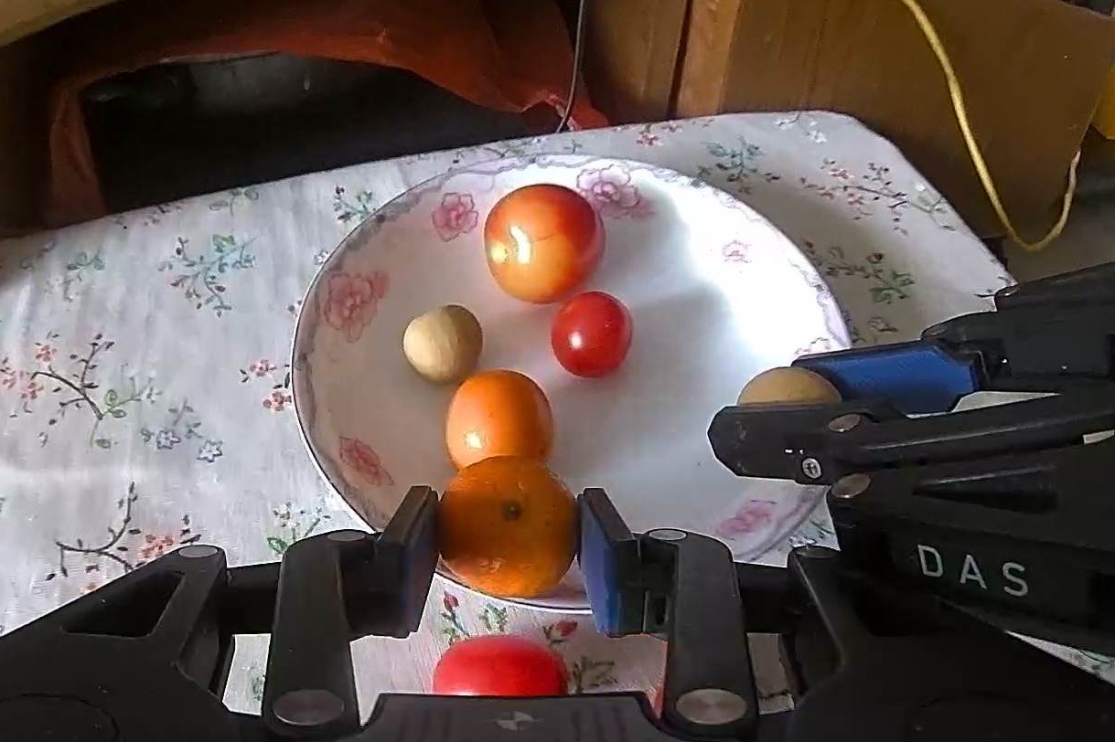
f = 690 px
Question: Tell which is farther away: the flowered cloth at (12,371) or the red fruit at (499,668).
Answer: The flowered cloth

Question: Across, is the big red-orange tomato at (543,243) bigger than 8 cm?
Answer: Nope

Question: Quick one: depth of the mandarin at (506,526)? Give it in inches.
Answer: 5.2 in

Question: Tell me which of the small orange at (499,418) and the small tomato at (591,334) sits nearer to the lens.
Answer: The small orange

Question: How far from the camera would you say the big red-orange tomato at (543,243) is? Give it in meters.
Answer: 0.224 m

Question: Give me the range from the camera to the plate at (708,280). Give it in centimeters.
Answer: 25.0 cm

